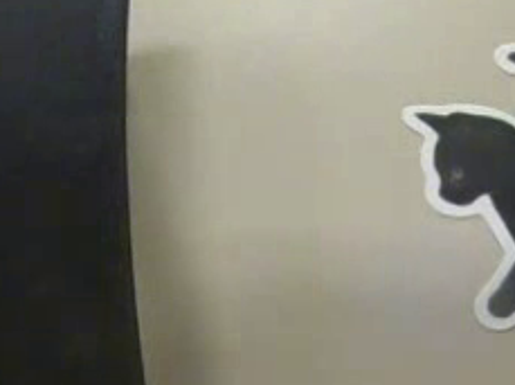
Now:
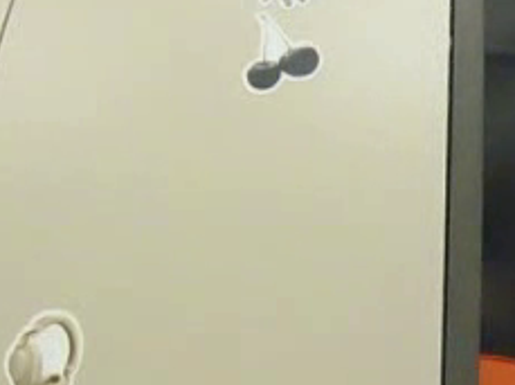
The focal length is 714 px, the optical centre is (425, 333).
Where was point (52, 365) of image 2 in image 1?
out of view
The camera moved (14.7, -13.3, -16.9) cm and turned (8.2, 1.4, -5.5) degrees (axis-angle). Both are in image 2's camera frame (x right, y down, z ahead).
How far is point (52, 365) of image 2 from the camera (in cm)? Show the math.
Match in image 1: out of view, so can't triangulate
Depth by eye ≈ 30.9 cm
